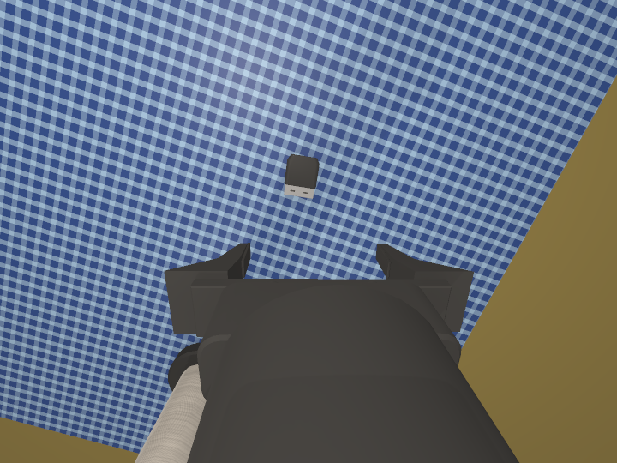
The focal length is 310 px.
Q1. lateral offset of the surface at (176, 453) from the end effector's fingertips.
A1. Left by 11.7 cm

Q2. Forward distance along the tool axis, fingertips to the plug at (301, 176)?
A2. 19.3 cm

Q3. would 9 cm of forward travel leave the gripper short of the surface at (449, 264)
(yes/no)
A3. Yes

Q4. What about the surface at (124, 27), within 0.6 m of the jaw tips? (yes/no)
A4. Yes

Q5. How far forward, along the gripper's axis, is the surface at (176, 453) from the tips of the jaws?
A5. 4.7 cm

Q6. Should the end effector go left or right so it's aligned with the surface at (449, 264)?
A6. Right

